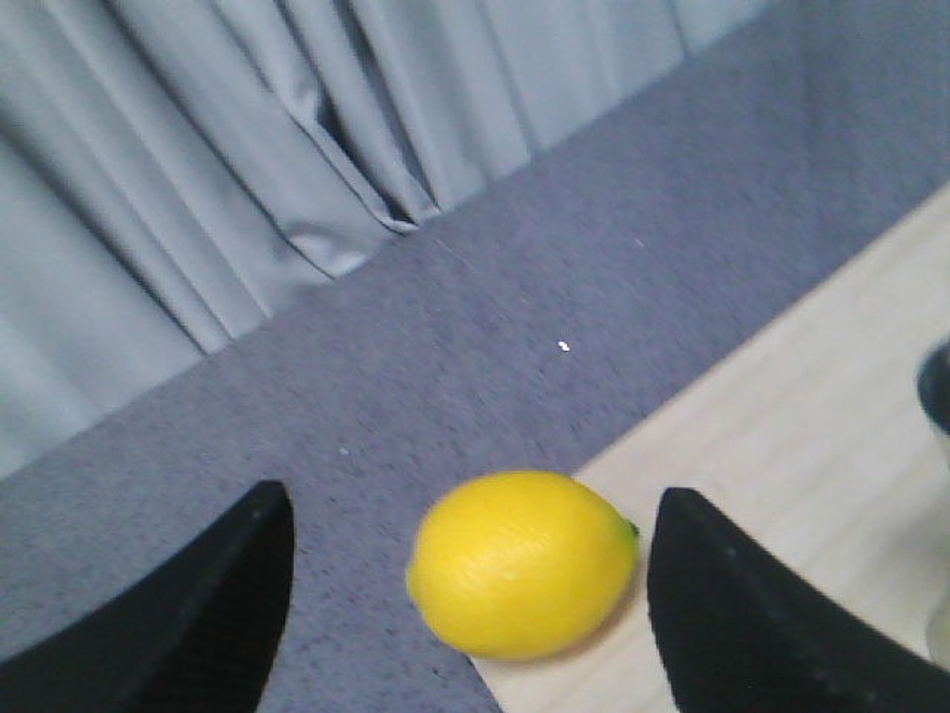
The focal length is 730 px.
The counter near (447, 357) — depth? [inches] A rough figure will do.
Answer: 19 inches
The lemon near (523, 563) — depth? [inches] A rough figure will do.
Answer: 10 inches
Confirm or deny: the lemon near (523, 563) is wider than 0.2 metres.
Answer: No
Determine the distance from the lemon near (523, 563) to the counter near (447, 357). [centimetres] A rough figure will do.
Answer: 25 centimetres
